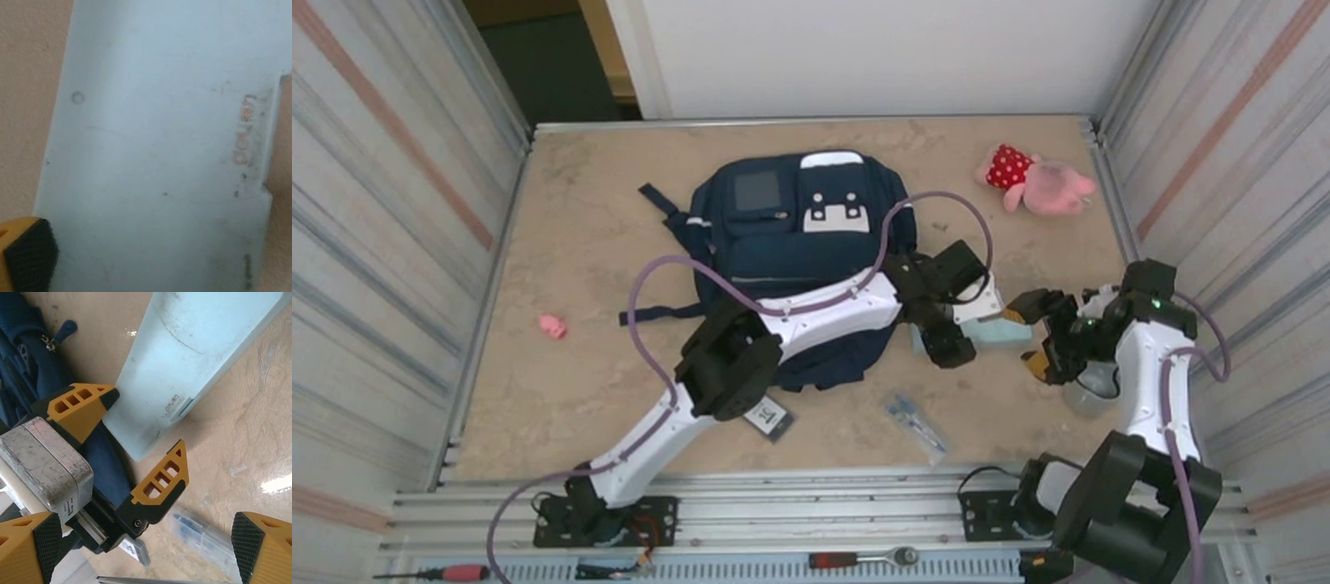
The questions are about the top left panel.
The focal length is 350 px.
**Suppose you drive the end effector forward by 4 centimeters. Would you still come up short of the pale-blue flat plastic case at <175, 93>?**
nope

